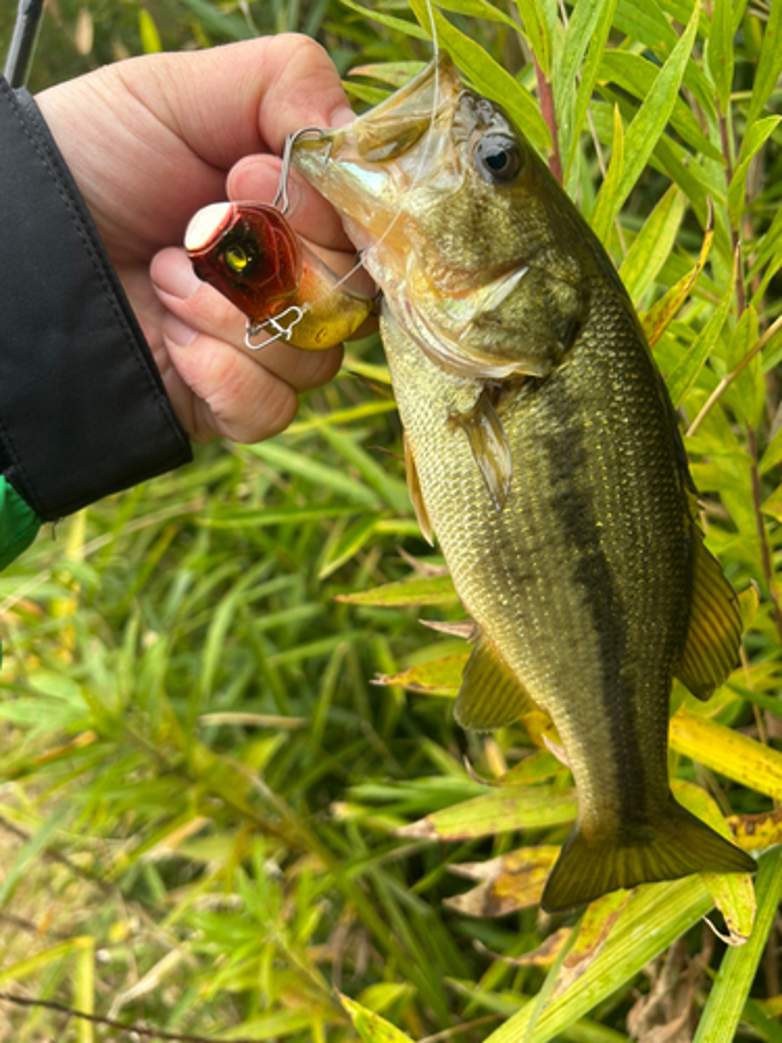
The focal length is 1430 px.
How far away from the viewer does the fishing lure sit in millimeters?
379
